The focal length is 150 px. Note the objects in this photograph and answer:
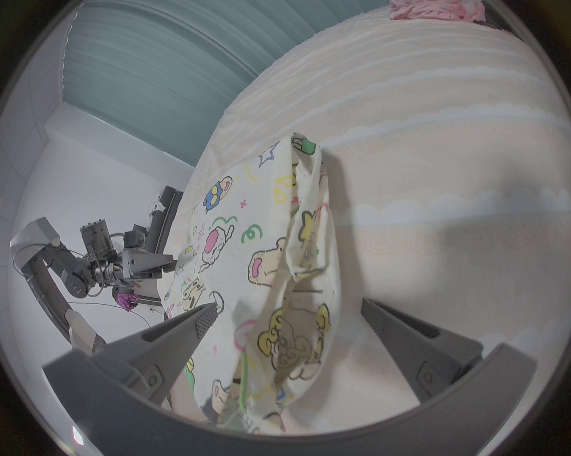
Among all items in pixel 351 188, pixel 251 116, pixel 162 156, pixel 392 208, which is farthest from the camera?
pixel 162 156

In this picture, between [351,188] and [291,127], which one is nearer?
[351,188]

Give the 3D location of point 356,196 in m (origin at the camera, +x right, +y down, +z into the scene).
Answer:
(0.051, -0.023, 0.103)

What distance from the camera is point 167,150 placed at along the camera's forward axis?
66.68 inches

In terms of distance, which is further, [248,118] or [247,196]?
[248,118]

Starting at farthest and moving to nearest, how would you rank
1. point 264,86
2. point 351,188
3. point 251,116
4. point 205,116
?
point 205,116 > point 264,86 > point 251,116 > point 351,188

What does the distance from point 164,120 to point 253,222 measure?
2174 millimetres

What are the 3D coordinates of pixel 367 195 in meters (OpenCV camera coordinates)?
(0.056, -0.023, 0.097)

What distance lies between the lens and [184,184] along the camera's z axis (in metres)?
1.941

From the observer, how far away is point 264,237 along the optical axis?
3.84 inches

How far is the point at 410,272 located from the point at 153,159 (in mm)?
2602

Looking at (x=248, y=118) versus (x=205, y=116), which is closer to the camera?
(x=248, y=118)

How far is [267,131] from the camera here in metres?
0.252

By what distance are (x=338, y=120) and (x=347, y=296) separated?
0.166 metres

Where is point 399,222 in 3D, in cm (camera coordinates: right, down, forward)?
(6.7, -0.3, 7.8)

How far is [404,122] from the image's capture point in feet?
0.291

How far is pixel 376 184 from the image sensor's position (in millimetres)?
94

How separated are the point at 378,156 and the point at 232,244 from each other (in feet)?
0.429

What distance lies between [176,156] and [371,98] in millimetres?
2548

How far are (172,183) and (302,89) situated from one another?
228.4 cm

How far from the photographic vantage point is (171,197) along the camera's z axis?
1.787 meters

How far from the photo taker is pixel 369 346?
6.5cm

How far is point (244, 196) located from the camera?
121 millimetres
